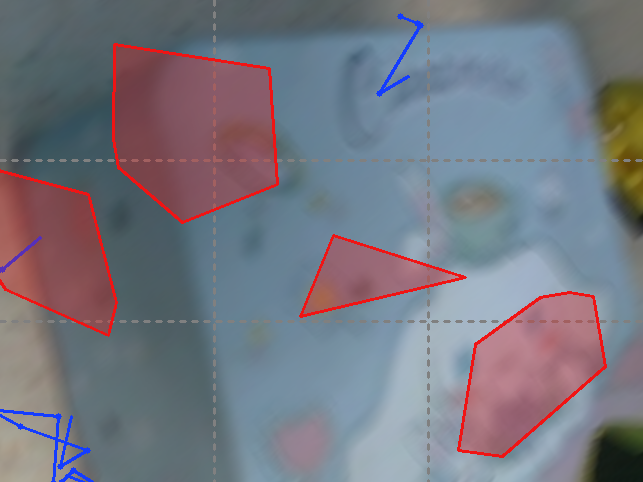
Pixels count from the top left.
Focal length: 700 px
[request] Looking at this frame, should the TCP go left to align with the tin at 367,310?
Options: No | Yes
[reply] No
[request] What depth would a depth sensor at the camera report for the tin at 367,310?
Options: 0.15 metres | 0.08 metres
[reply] 0.15 metres
